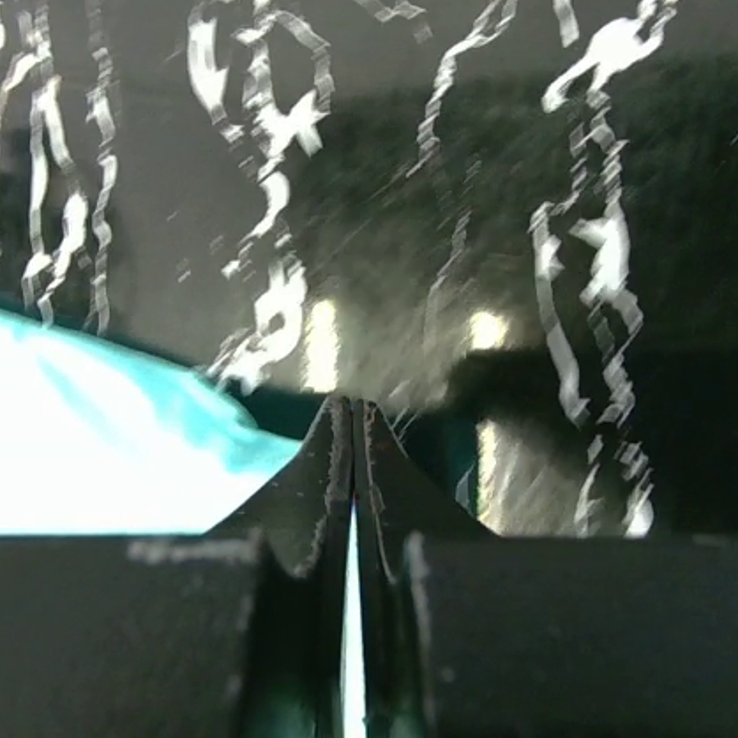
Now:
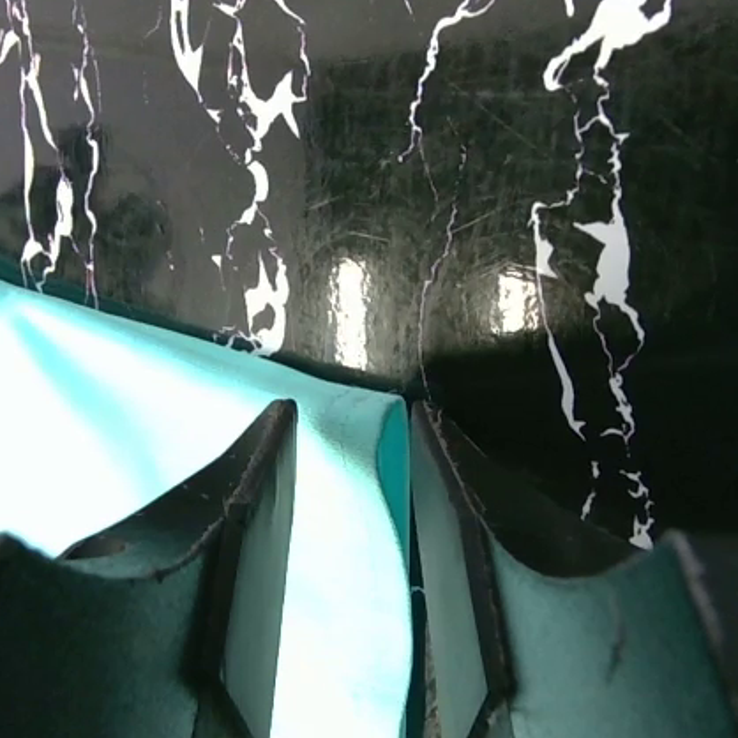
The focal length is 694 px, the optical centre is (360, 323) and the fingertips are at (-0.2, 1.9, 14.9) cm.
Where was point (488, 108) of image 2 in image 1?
[494, 125]
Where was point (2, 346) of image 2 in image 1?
[21, 374]
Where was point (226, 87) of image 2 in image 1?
[242, 109]
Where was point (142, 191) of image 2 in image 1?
[150, 210]
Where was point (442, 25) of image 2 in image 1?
[456, 50]
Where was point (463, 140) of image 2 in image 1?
[471, 152]
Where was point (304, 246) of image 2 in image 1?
[317, 254]
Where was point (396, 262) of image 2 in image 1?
[406, 266]
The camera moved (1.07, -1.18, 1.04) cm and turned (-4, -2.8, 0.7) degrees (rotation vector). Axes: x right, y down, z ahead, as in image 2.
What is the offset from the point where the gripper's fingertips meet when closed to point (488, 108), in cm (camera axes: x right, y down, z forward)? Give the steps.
In image 1: (494, 125)
Lens distortion: small
With the camera's turn undone = (494, 125) rotated by (4, 2.8, -0.7) degrees = (530, 67)
Disparity in x = 530 − 488 = 42 px
Pixels from centre = 530 − 360 = 170 px
Depth = (focal length × move right − pixels from centre × move ahead) / disparity = (694 × 1.07 − 170 × 1.04) / 42 = (742.58 − 176.8) / 42 = 565.78 / 42 = 13.5 cm
Right of the camera = (x − centre x) × depth / focal length = (488 − 360) × 13.5 / 694 = 2.5 cm
Down from the camera = (y − centre y) × depth / focal length = (108 − 323) × 13.5 / 694 = -4.2 cm
From the fingertips = (right, down, depth) − fingertips = (2.5, -4.2, 13.5) − (-0.2, 1.9, 14.9) = (2.7, -6.1, -1.4) cm
Between the fingers? no
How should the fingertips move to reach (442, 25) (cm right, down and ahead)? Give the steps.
In image 1: (456, 50)
Lens distortion: small
With the camera's turn undone = (456, 50) rotated by (4, 2.8, -0.7) degrees = (491, -12)
Disparity in x = 491 − 442 = 49 px
Pixels from centre = 491 − 360 = 131 px
Depth = (focal length × move right − pixels from centre × move ahead) / disparity = (694 × 1.07 − 131 × 1.04) / 49 = (742.58 − 136.24) / 49 = 606.34 / 49 = 12.4 cm
Right of the camera = (x − centre x) × depth / focal length = (442 − 360) × 12.4 / 694 = 1.5 cm
Down from the camera = (y − centre y) × depth / focal length = (25 − 323) × 12.4 / 694 = -5.3 cm
From the fingertips = (right, down, depth) − fingertips = (1.5, -5.3, 12.4) − (-0.2, 1.9, 14.9) = (1.7, -7.2, -2.5) cm
Between the fingers? no
